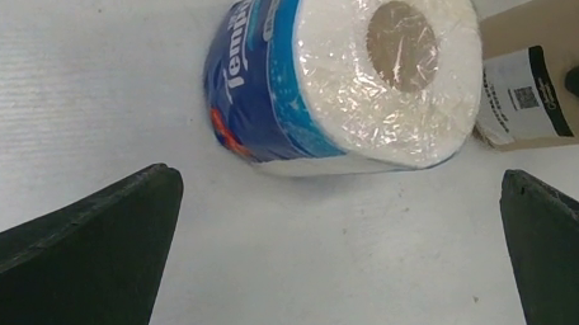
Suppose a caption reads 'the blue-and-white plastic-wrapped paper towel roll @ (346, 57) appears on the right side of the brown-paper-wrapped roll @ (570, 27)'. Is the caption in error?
yes

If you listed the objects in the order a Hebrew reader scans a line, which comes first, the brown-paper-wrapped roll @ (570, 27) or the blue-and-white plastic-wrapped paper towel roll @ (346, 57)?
the brown-paper-wrapped roll

